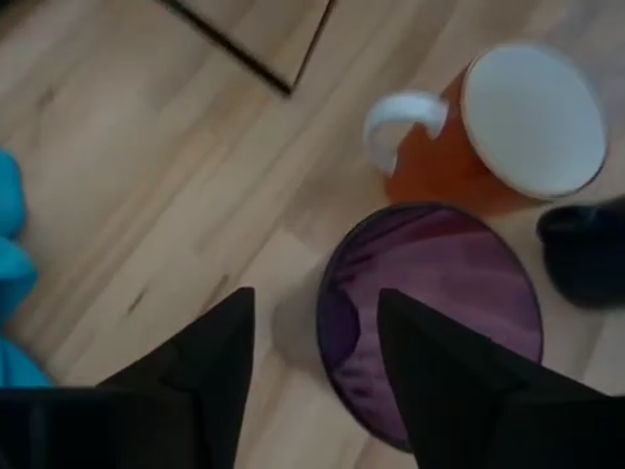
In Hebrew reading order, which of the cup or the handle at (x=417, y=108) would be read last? the handle
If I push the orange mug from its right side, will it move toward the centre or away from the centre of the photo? toward the centre
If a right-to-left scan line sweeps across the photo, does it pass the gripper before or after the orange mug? after
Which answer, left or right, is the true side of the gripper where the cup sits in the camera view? right
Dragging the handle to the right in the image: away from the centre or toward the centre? away from the centre
